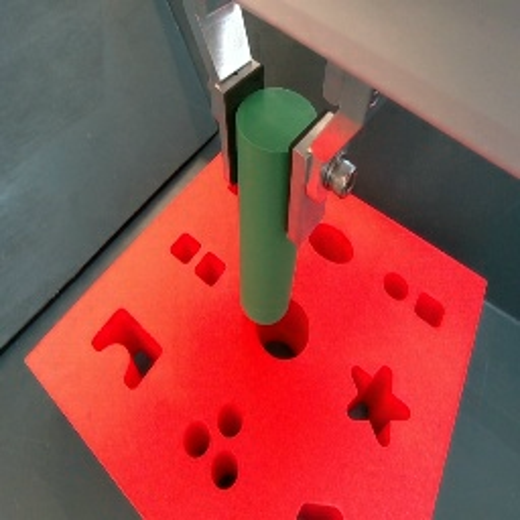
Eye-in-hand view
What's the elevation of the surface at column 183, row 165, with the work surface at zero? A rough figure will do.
0.00 m
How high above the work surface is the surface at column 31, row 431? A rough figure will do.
0.00 m
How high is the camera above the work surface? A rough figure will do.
0.24 m
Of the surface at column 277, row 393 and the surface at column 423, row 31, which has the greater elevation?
the surface at column 423, row 31
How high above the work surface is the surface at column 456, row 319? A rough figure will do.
0.05 m
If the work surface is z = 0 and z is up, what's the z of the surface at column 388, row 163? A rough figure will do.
0.05 m
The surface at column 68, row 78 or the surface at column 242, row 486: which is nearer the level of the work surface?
the surface at column 242, row 486
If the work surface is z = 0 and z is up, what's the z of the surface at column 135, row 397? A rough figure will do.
0.05 m
